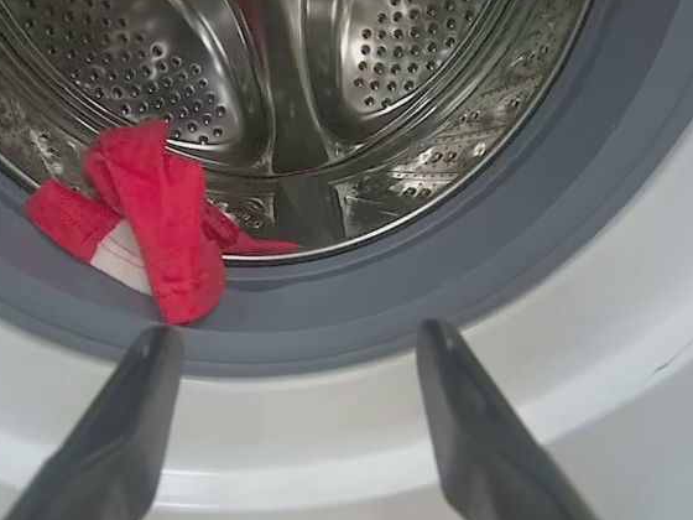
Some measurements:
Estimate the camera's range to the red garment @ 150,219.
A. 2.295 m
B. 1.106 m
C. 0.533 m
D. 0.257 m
D
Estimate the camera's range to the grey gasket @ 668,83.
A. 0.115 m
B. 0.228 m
B
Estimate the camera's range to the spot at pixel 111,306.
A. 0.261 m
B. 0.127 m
A
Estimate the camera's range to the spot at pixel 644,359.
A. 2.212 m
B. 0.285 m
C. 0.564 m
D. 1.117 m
B
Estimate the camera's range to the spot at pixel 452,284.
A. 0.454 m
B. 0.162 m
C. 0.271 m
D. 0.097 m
C
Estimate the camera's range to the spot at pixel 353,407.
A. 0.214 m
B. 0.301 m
B
